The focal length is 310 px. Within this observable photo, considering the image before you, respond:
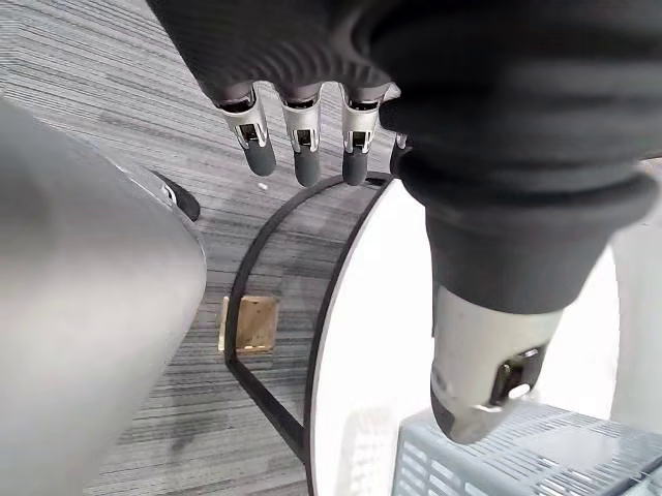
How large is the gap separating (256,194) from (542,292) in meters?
0.614

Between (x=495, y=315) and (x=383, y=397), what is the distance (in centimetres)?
30.3

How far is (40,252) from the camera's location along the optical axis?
91 millimetres

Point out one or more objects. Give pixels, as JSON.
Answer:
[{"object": "basket", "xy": [518, 465]}]

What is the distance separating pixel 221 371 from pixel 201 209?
30.8cm

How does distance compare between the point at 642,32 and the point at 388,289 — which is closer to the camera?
the point at 642,32

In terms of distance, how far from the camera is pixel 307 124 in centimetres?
15.6

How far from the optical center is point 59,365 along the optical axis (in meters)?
0.093

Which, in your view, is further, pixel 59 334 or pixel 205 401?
pixel 205 401

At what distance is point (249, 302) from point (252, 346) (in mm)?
89

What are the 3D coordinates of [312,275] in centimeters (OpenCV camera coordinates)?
(-5.9, 3.9, 68.8)

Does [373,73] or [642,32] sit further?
[373,73]

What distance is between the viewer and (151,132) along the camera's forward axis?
540 millimetres

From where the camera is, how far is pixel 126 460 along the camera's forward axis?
0.526 meters

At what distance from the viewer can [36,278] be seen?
0.088 metres

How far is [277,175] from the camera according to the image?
649 mm

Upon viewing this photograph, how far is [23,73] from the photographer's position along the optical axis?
0.458 meters

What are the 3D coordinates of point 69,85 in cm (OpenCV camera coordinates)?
(-42.0, -26.9, 48.6)
